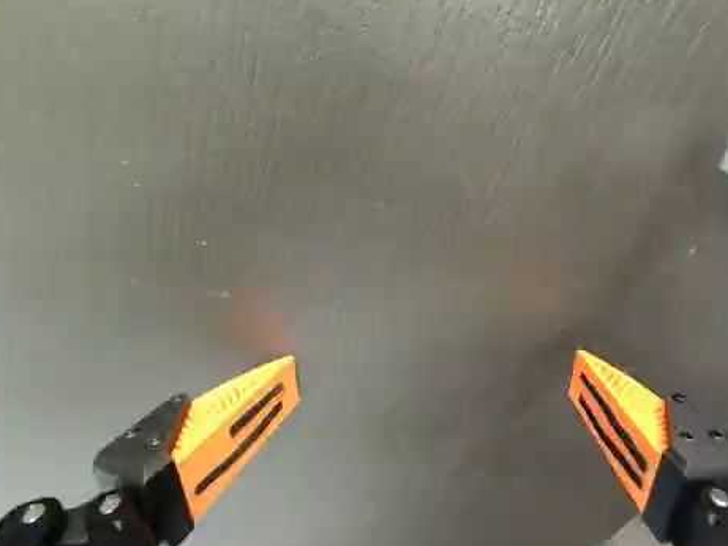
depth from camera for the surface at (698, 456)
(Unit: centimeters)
around 9.9 cm
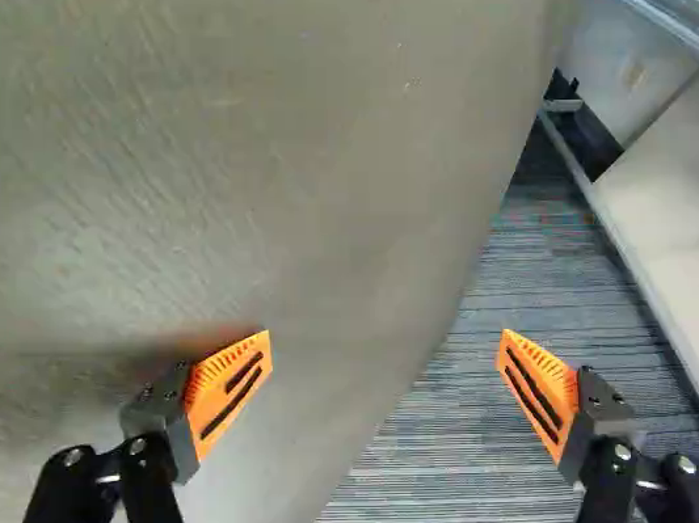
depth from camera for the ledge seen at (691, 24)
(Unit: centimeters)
around 70.4 cm
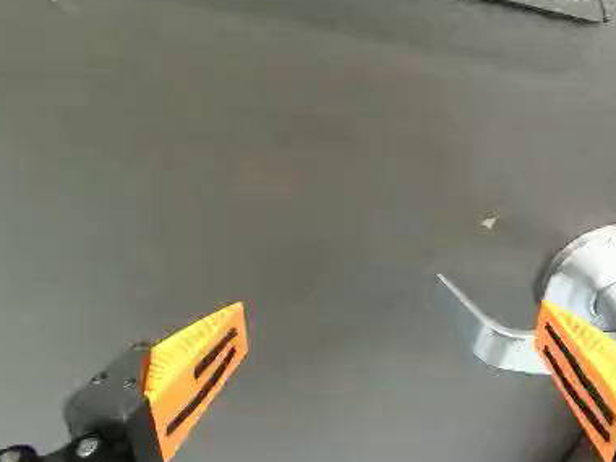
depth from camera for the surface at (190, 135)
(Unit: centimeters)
around 21.3 cm
